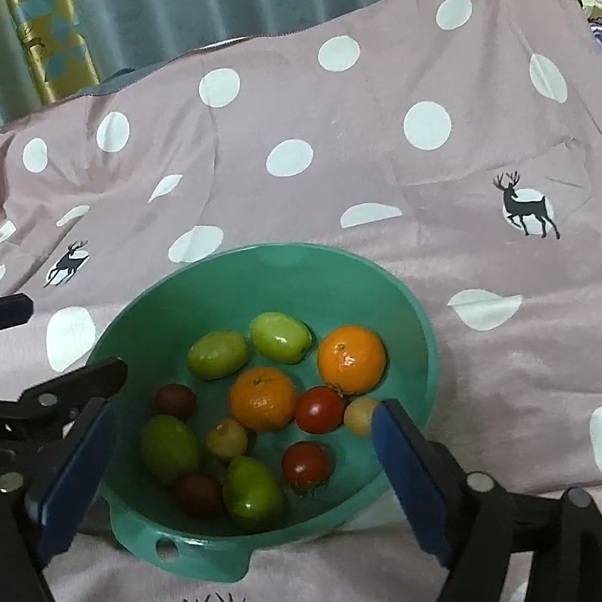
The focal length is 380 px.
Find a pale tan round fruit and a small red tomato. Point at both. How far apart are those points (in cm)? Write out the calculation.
Pale tan round fruit: at (359, 412), depth ≈ 21.8 cm
Small red tomato: at (321, 406), depth ≈ 22.4 cm
Gap in the image plane ≈ 2.3 cm
Depth gap = 22.4 - 21.8 = 0.6 cm
Total distance = sqrt(gap in the image plane^2 + depth gap^2) = sqrt(2.3^2 + 0.6^2) = 2.4 cm
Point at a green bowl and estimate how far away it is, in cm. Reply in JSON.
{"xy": [328, 288], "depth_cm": 26.5}
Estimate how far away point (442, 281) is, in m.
0.301
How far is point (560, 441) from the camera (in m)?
0.180
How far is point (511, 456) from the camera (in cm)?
18.5
